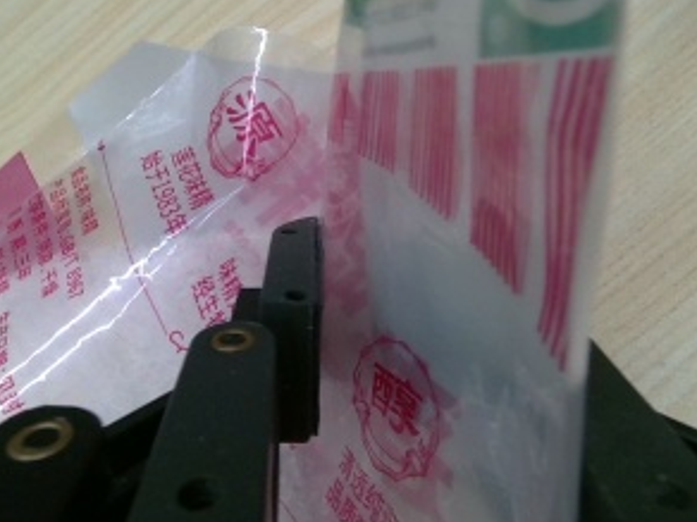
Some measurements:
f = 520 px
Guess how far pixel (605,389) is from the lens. approximately 66 millimeters
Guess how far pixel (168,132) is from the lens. approximately 138 millimeters
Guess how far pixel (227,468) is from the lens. approximately 51 millimeters
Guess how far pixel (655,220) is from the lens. approximately 112 millimeters
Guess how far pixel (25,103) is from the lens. approximately 160 millimeters
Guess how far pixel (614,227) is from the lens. approximately 112 millimeters
